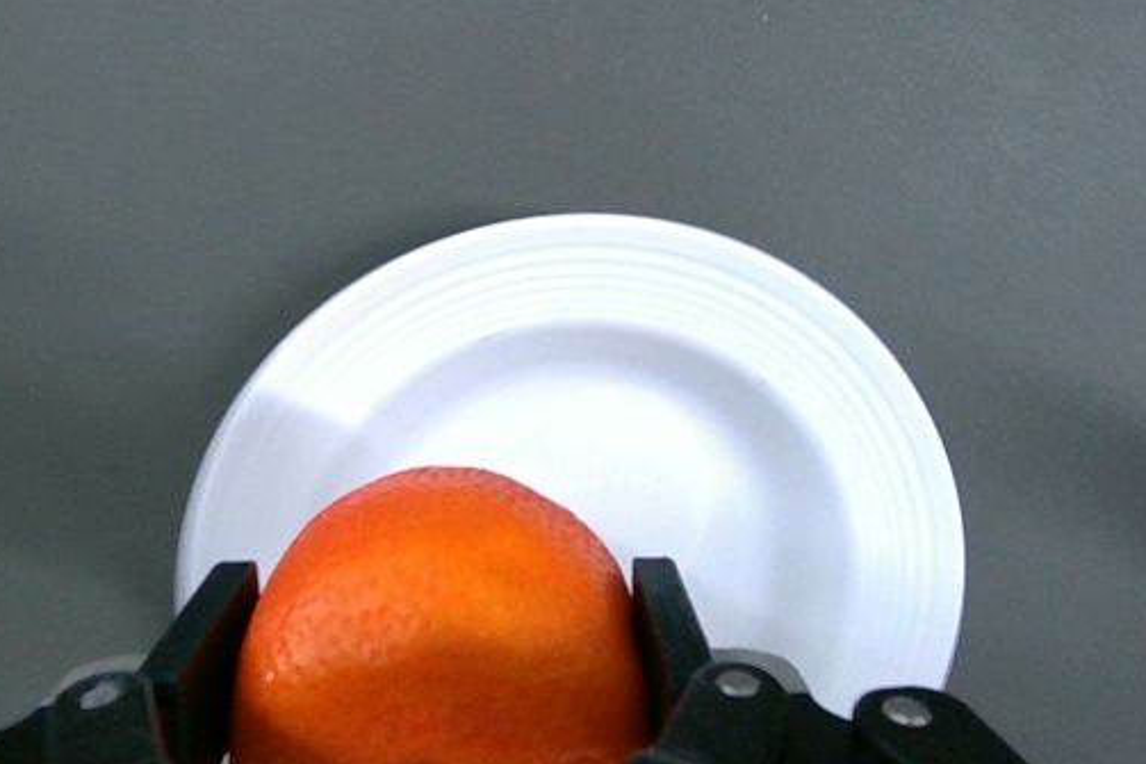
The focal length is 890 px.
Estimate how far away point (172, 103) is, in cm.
25.4
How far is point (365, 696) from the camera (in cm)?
12.0
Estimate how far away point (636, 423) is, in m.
0.257
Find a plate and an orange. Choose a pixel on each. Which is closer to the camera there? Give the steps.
Plate: at (636, 366), depth ~ 25.1 cm
Orange: at (443, 673), depth ~ 12.1 cm
Compare the depths: 12.1 < 25.1
Closer: orange
